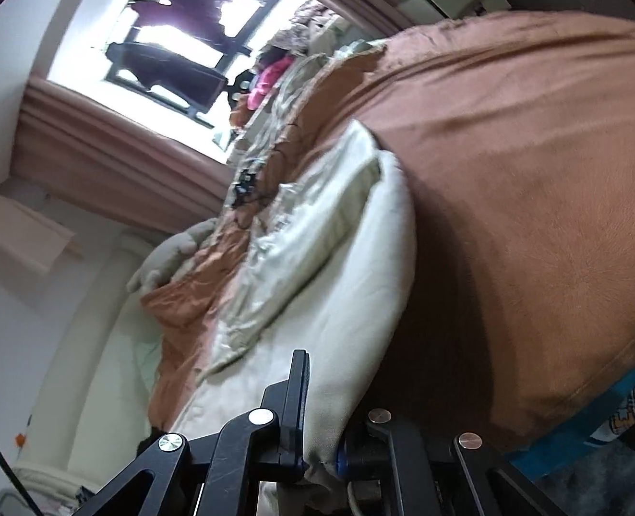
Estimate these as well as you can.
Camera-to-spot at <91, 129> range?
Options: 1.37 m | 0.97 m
1.37 m
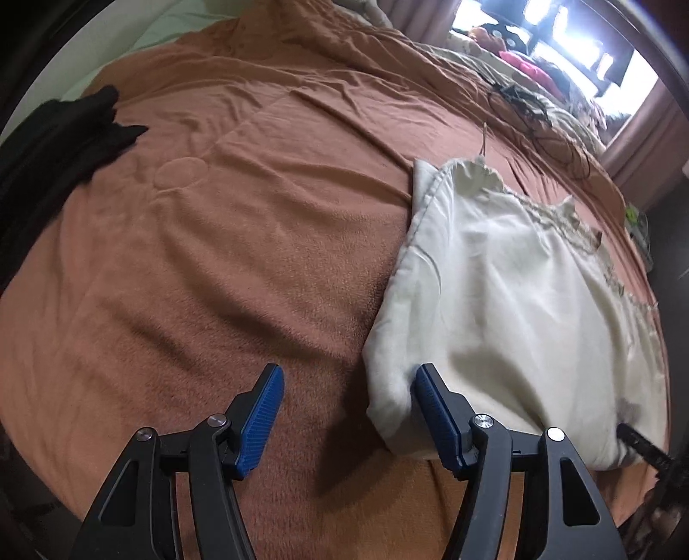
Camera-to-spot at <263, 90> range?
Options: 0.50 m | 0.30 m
0.30 m
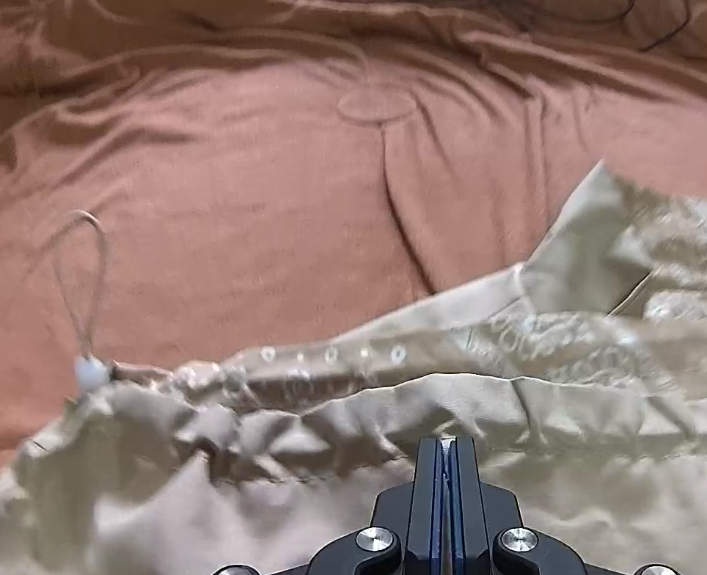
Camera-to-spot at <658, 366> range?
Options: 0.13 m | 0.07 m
0.13 m
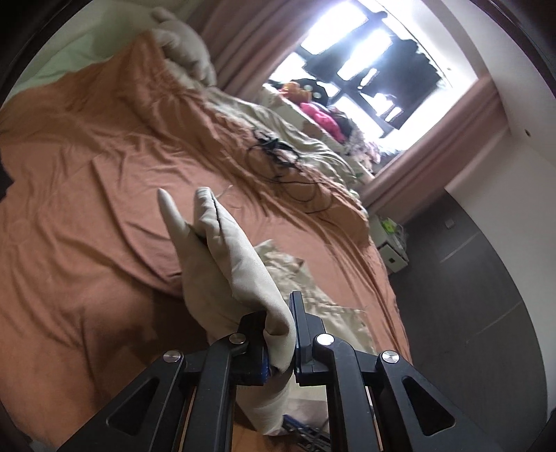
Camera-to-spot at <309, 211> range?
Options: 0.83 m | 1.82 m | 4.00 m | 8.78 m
0.83 m
